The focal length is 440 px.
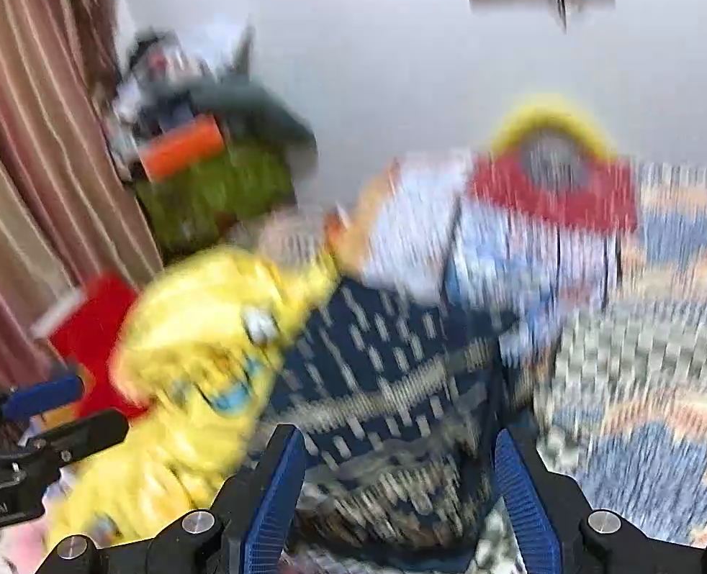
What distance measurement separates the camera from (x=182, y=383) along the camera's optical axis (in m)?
0.43

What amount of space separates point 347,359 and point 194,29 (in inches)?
69.41

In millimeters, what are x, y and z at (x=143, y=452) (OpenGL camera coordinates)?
(-225, -168, -407)

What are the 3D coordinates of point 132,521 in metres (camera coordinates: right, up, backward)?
(-0.217, -0.215, -0.341)

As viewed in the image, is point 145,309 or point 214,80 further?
point 214,80

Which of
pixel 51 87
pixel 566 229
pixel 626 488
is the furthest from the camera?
pixel 51 87

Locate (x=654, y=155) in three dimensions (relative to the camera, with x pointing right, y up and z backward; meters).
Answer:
(0.850, 0.407, -1.028)

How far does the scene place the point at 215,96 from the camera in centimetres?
132.2

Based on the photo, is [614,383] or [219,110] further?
[219,110]

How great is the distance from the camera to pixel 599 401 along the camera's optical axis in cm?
32.4

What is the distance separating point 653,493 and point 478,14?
1256mm

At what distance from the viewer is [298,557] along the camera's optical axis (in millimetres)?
294

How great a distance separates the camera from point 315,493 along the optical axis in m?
0.27

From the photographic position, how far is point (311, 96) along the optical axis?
149.3cm

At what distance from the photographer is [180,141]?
4.135 ft

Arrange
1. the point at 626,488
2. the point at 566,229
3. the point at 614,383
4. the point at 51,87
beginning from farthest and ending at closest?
the point at 51,87 → the point at 566,229 → the point at 614,383 → the point at 626,488

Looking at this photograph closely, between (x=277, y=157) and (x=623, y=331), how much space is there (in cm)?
147.4

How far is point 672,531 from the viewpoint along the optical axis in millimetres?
196

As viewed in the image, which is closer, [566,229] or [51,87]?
[566,229]

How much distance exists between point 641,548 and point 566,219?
1.705 ft

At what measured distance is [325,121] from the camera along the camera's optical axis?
60.27 inches

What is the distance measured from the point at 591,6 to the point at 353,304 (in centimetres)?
111.1

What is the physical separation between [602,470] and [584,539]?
0.847 ft
